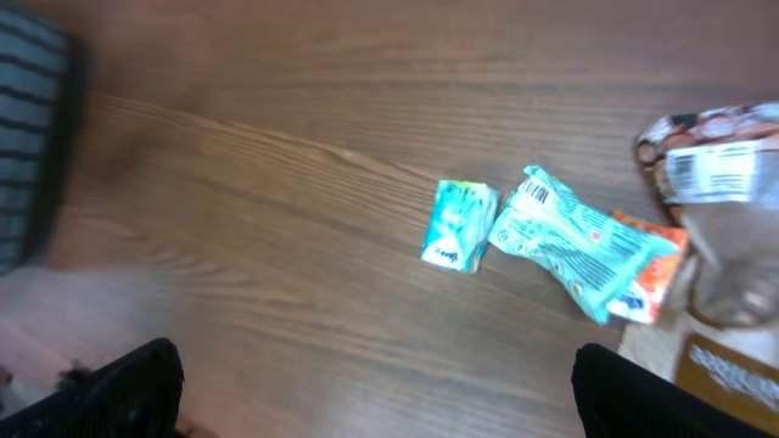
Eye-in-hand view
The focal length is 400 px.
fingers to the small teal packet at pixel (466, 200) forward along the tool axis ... 0.237 meters
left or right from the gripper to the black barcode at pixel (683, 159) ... right
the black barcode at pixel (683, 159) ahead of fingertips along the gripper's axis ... 0.195 meters
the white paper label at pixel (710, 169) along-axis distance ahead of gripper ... 0.176 meters
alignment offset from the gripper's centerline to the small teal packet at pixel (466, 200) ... 0.066 meters right; 0.054 meters down
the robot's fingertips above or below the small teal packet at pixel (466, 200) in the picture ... below
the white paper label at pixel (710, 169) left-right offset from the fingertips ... 0.211 meters right
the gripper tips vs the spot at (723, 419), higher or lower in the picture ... higher
